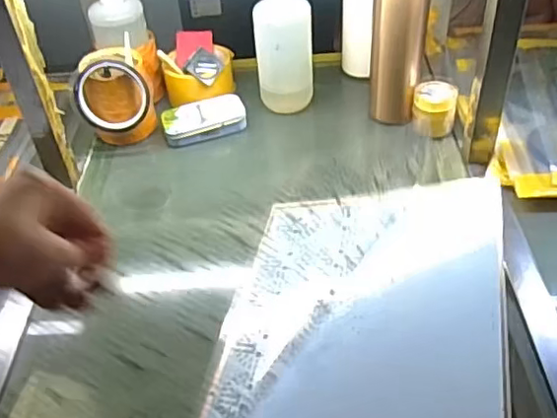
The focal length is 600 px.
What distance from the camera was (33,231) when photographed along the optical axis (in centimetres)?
34.0

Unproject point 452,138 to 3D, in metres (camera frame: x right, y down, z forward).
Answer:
(0.223, -0.090, 0.781)

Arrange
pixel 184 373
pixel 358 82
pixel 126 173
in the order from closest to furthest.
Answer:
pixel 184 373 < pixel 126 173 < pixel 358 82

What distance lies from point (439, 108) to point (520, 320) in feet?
0.982

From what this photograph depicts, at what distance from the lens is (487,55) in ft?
2.118

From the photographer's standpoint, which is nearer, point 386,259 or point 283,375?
point 283,375

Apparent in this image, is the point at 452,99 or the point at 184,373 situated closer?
the point at 184,373

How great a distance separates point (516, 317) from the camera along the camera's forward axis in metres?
0.562

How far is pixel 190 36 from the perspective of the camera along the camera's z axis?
0.871 metres

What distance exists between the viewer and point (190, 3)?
1.904 m

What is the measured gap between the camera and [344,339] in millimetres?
520

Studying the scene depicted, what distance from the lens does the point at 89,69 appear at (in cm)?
73.6

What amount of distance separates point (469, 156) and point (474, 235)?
0.198m

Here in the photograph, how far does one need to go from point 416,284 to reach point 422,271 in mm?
16

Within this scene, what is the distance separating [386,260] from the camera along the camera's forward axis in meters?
0.578

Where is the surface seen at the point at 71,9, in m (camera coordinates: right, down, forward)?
(-0.302, -0.291, 0.861)

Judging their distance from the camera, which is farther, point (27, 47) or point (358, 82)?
point (358, 82)

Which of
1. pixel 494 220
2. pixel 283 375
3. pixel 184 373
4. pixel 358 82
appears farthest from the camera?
pixel 358 82

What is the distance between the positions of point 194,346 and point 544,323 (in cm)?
32.8

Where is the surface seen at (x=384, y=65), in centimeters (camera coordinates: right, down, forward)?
(13.3, -18.0, 76.0)

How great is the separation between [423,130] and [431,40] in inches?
9.53

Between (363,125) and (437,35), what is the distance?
20.0cm

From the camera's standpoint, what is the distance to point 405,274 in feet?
1.844
